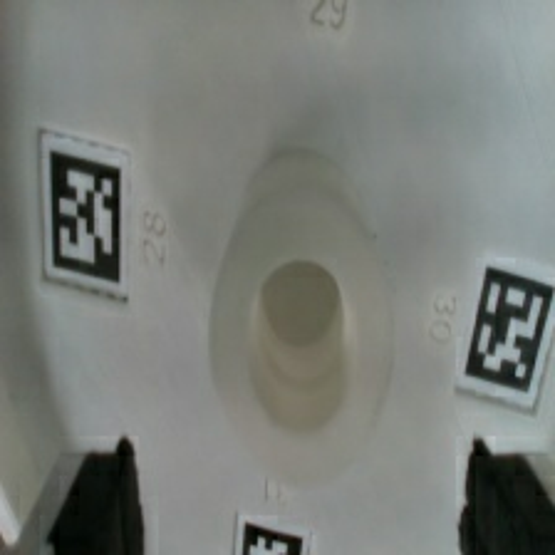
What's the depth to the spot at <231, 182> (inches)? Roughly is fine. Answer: 4in
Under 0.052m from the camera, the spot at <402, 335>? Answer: Nope
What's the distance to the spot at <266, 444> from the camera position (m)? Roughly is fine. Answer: 0.10m
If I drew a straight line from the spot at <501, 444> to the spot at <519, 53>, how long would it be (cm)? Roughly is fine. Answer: 7cm
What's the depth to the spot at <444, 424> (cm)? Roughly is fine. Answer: 12cm
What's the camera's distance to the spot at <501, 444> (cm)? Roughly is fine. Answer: 12cm
